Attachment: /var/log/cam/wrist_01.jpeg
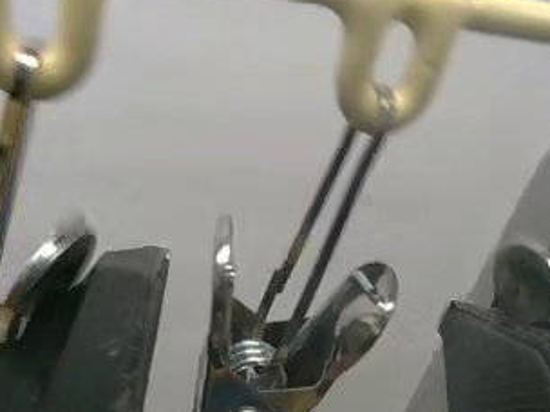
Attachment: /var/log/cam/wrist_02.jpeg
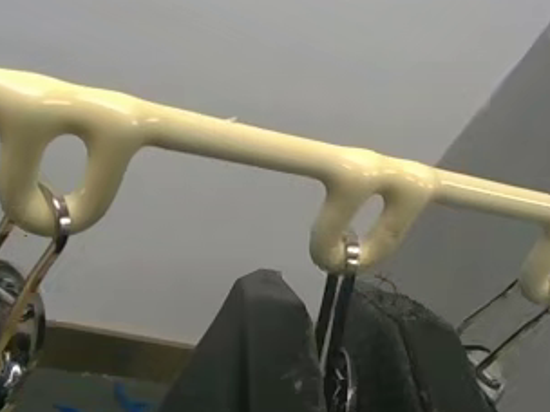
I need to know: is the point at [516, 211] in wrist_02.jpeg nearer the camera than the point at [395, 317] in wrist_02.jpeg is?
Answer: Nope
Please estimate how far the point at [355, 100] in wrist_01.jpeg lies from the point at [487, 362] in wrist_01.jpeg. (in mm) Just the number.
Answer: 56
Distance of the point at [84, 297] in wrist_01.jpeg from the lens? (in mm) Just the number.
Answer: 81
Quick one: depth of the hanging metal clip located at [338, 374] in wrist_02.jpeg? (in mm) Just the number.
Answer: 83
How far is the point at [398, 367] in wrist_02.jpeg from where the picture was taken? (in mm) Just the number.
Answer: 74
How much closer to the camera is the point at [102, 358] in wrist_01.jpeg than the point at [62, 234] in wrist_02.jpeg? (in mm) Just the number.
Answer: 23
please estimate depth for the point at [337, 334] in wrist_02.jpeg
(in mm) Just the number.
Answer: 88
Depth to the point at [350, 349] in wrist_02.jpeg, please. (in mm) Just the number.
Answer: 85
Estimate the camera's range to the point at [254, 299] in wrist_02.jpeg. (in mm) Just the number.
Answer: 84
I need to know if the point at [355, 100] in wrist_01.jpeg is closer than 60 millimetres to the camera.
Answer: Nope
